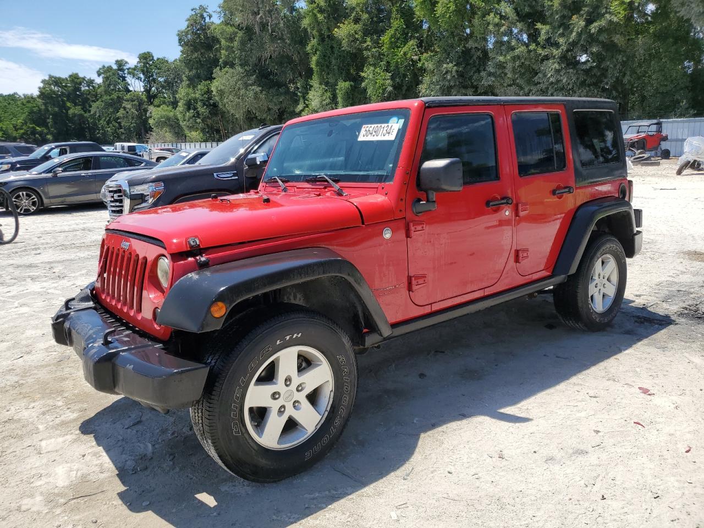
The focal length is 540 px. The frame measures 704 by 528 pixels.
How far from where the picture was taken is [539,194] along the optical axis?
423 centimetres

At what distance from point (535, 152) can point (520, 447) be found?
229 centimetres

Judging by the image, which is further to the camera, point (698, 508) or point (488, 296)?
point (488, 296)

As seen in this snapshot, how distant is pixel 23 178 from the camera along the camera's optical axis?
551 inches

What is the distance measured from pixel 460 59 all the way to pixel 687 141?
17.8m

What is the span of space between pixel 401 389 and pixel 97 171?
1369 centimetres

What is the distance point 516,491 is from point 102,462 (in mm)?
2296

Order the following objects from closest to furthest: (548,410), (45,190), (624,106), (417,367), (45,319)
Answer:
1. (548,410)
2. (417,367)
3. (45,319)
4. (45,190)
5. (624,106)

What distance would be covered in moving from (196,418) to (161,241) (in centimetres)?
91

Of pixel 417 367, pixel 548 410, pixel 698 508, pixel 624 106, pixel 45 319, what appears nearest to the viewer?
pixel 698 508

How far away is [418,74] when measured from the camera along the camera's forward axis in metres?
37.8

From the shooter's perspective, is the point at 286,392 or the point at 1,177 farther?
the point at 1,177

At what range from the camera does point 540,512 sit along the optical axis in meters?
2.56

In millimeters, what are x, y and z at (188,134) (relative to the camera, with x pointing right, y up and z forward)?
(-17460, 13822, 57938)

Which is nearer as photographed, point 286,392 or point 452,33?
point 286,392

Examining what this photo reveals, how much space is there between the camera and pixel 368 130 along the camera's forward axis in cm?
363

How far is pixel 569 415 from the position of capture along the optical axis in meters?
3.45

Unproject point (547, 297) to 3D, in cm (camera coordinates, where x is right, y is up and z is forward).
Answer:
(219, -37, 609)

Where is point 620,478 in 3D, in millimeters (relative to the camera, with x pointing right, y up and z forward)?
(1380, -1103, 2795)

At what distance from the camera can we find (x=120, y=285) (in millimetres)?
3199

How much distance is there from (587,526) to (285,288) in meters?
1.90

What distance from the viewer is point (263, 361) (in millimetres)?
2676

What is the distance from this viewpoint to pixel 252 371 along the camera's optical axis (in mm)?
2641
